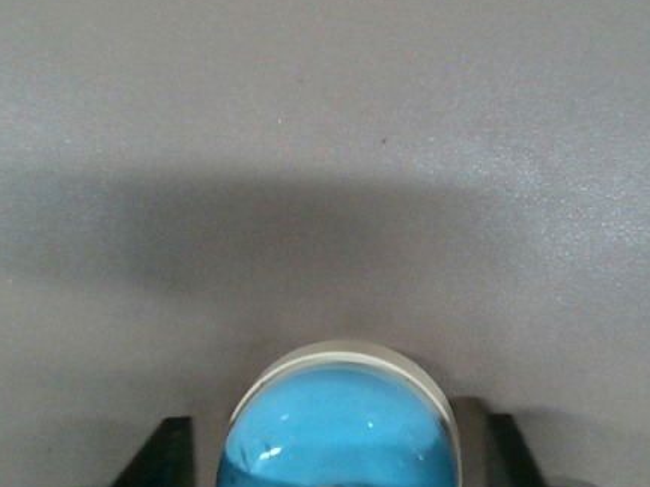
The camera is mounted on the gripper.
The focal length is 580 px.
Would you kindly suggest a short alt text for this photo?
Rounded blue object with a pale rim on a grey surface
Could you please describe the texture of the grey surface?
Finely grained with a slight sheen
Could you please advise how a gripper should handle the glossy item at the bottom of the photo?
Grip it gently and evenly from both sides, as its smooth, shiny surface might be slippery.
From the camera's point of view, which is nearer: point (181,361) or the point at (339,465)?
point at (339,465)
